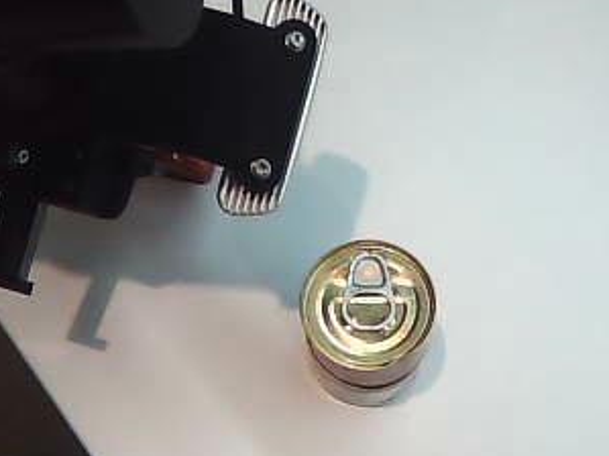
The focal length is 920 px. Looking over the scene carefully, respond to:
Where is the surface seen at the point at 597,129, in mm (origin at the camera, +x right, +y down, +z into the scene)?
(149, -50, 469)

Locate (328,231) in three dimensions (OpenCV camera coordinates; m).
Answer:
(0.012, 0.002, 0.452)

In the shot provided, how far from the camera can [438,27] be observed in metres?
0.494

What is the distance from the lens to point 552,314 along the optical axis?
0.432 meters

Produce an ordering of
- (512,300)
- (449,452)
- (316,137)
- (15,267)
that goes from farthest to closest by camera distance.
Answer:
(316,137) > (512,300) > (449,452) > (15,267)

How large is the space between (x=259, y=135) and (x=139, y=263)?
0.156m

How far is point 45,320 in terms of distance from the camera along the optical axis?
43.8 centimetres

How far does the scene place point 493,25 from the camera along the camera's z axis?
0.494 m

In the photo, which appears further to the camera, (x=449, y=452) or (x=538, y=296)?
(x=538, y=296)

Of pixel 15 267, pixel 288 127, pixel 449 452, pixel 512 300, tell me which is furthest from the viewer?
pixel 512 300

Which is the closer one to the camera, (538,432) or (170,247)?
(538,432)

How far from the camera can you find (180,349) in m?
0.431

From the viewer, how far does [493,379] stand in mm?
421

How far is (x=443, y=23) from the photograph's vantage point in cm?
49.5

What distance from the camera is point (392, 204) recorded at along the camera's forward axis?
0.456m

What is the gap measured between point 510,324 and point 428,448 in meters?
0.071

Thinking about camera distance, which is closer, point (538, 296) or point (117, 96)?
point (117, 96)

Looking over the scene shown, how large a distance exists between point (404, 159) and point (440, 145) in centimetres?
2.0

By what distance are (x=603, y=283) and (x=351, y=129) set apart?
0.147m

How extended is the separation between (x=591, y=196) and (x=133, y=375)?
0.780ft

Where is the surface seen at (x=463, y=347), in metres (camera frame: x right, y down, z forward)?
(0.074, 0.056, 0.427)

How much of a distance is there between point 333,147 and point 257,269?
7.4cm

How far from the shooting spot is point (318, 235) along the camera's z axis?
451 mm
